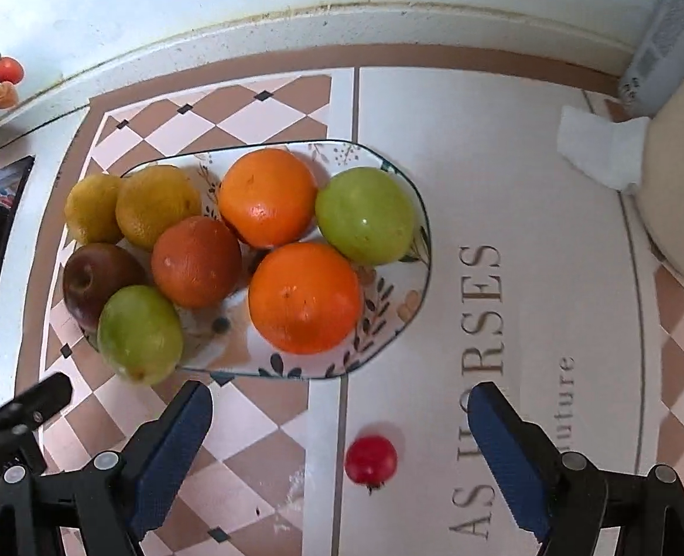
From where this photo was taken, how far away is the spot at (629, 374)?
~19.6 cm

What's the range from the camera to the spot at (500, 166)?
~24.9 cm

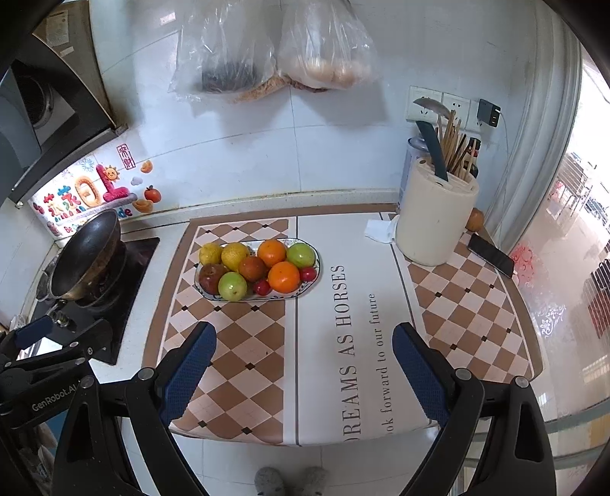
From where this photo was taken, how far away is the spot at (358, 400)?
~33.0 cm

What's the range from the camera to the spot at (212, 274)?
~44.2 cm

